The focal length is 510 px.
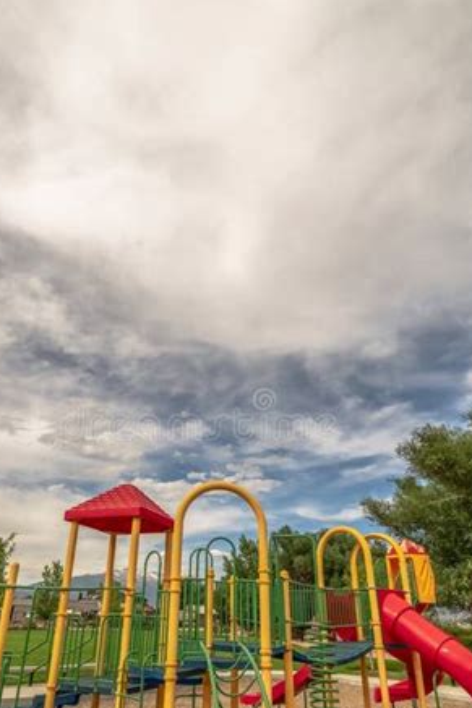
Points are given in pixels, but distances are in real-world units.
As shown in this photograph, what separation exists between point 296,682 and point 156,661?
9.25 ft

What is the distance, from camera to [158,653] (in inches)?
290

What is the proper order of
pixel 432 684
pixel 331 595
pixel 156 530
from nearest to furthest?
1. pixel 156 530
2. pixel 432 684
3. pixel 331 595

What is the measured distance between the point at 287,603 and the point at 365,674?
148 inches

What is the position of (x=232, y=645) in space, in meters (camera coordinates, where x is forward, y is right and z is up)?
(6.72, -0.05, -4.19)

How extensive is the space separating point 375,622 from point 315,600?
1112mm

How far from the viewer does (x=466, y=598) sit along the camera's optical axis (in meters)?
25.4

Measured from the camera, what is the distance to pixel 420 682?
8534mm

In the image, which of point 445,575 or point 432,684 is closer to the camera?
point 432,684

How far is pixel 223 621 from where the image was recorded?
815cm

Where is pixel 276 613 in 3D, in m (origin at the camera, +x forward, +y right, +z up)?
(7.44, 0.62, -4.07)

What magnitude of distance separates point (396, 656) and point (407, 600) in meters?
1.07

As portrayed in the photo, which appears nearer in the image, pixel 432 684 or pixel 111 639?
pixel 111 639

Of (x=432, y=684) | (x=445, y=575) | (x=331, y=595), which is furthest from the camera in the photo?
(x=445, y=575)

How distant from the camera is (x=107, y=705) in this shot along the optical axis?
436 inches

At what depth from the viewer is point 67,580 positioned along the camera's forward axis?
23.2 ft

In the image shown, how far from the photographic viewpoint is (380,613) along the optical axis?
29.3 ft

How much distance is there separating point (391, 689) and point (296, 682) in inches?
109

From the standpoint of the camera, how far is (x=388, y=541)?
1041 centimetres

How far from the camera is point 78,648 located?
720 centimetres

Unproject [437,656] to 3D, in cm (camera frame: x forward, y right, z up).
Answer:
(788, 325, -499)

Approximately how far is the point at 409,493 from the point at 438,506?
2915mm
